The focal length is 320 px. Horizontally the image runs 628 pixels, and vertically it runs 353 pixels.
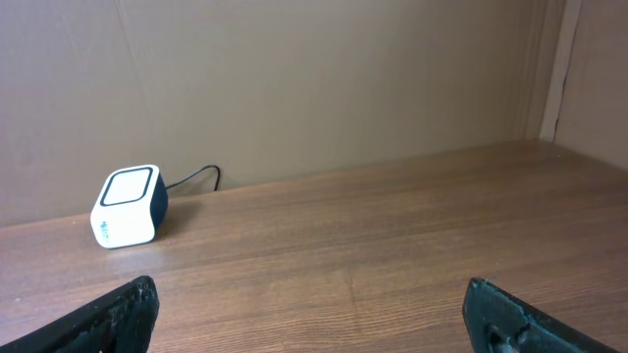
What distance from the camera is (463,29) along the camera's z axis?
576mm

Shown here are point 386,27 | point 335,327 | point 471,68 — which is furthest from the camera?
point 471,68

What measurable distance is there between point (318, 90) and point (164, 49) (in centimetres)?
27.5

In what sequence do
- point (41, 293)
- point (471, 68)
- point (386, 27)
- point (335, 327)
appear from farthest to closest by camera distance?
point (471, 68) → point (386, 27) → point (41, 293) → point (335, 327)

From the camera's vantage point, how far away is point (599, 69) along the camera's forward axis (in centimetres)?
53.7

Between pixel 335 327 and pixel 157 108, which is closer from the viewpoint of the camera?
pixel 335 327

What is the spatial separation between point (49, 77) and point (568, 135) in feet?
3.13

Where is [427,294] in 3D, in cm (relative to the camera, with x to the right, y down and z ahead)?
(12.1, 12.4, 33.0)

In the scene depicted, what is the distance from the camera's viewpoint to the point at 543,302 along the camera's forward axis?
0.998ft

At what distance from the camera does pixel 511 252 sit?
0.37 metres

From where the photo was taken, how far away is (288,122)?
24.00 inches

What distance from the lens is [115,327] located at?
75mm

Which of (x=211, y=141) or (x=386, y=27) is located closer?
(x=386, y=27)

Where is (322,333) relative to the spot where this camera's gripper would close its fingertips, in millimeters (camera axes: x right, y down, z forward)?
(11, 117, 209)

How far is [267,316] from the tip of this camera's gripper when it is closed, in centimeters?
26.5

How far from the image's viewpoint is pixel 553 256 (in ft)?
1.17

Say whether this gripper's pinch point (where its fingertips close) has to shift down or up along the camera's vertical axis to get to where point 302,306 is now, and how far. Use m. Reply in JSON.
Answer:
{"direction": "down", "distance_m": 0.104}

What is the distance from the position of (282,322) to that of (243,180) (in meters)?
0.37

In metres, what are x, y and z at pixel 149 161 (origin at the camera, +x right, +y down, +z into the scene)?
(-0.312, -0.027, 0.612)

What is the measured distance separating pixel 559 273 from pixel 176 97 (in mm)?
611

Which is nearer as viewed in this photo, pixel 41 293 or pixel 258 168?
pixel 41 293

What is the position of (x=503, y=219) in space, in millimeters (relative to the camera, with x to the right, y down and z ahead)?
(263, 60, 431)

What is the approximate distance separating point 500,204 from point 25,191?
2.769ft

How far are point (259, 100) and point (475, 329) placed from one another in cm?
55.1

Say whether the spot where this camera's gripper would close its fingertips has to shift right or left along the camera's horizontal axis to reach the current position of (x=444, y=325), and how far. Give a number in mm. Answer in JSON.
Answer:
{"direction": "right", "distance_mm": 125}

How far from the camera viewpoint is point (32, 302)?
0.40 m

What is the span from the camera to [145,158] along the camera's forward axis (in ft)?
2.00
